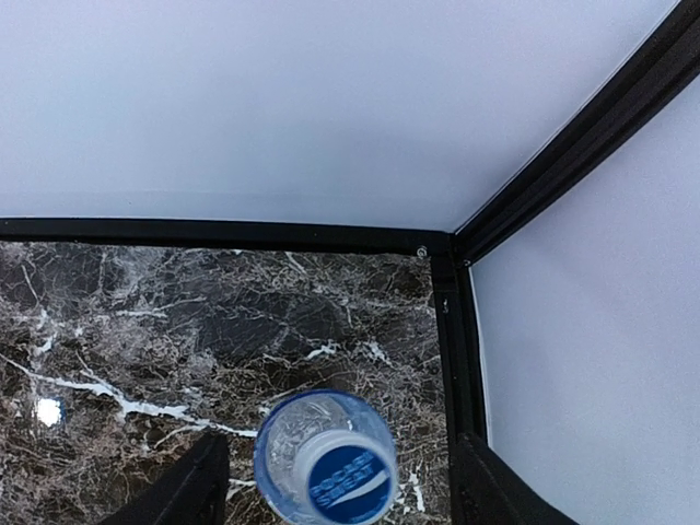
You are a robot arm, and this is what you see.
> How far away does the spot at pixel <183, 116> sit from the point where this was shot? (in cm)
22.2 centimeters.
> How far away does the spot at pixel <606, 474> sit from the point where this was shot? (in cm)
20.4 centimeters.
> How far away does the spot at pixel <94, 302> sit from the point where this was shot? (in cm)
28.5 centimeters.
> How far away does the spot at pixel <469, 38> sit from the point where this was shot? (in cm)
17.8 centimeters.
